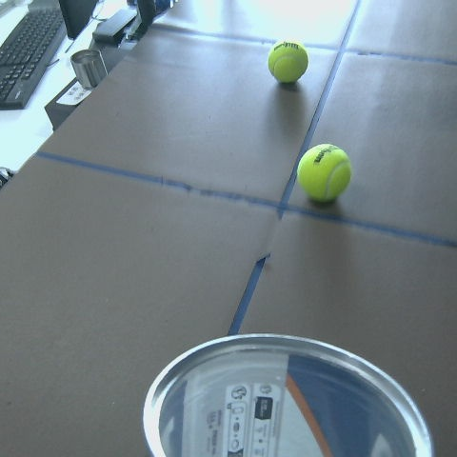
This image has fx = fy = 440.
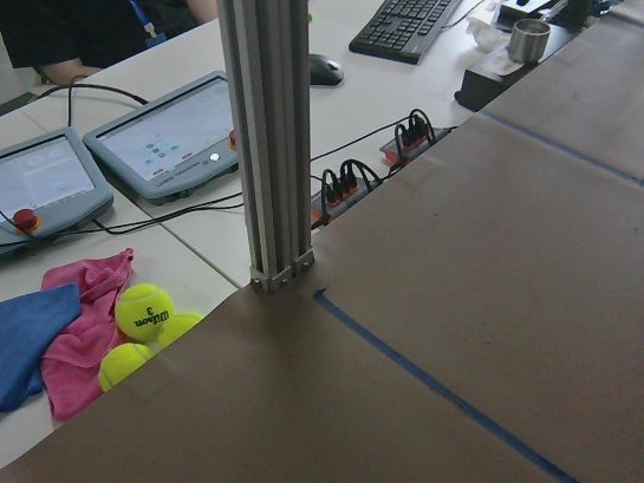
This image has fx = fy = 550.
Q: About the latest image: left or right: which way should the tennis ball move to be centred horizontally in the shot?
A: right
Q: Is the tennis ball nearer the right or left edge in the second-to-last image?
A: right
